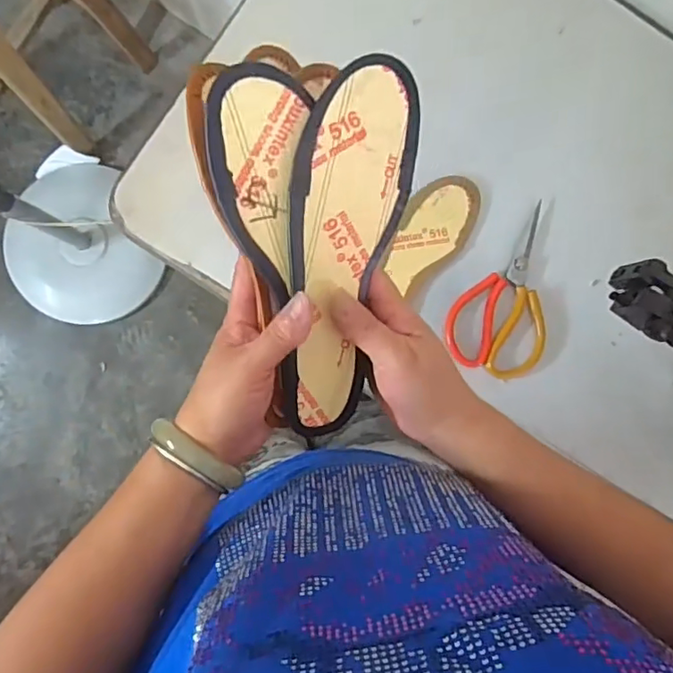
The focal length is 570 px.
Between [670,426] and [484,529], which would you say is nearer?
[484,529]

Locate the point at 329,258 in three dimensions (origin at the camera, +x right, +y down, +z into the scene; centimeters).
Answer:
(-0.4, -4.7, 34.6)

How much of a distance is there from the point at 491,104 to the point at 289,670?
645 millimetres

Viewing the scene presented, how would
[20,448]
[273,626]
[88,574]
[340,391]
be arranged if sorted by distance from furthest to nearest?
[20,448] → [340,391] → [88,574] → [273,626]

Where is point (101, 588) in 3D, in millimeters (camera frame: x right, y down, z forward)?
(-133, 143, 322)

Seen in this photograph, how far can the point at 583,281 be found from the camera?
63.1 centimetres

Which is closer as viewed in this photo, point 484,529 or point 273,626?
point 273,626

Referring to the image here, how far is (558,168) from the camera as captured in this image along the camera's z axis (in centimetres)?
64.9

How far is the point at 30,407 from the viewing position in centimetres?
139.9

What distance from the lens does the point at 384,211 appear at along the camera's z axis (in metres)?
0.354

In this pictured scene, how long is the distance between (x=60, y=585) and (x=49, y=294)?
124.5 centimetres

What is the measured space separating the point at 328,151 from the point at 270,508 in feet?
0.716

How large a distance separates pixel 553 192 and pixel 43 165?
4.105 feet

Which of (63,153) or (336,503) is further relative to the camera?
(63,153)

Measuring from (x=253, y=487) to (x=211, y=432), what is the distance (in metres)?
0.137

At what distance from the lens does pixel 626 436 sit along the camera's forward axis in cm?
63.8

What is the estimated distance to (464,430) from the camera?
14.01 inches

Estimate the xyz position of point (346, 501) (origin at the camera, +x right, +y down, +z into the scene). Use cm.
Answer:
(0.6, 9.9, 34.2)

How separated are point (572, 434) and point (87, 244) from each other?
1156mm

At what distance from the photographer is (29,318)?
4.547 feet

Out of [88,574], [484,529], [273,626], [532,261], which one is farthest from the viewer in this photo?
[532,261]

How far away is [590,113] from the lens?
0.642 metres

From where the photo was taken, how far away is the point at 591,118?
64.3 cm
